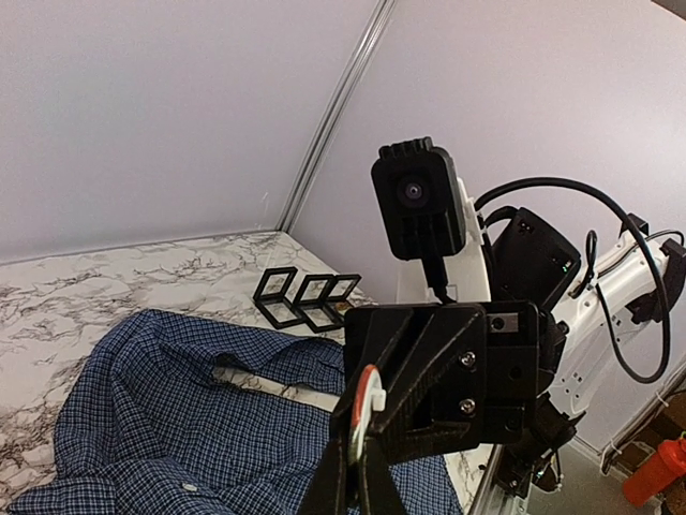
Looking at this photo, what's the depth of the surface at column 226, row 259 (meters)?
0.713 m
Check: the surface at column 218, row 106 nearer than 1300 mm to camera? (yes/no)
yes
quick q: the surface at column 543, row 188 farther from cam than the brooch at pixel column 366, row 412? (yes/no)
yes
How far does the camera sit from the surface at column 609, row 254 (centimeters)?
31.6 cm
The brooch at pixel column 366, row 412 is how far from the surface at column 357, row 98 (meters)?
0.879 m
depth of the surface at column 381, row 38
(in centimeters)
78.8 cm
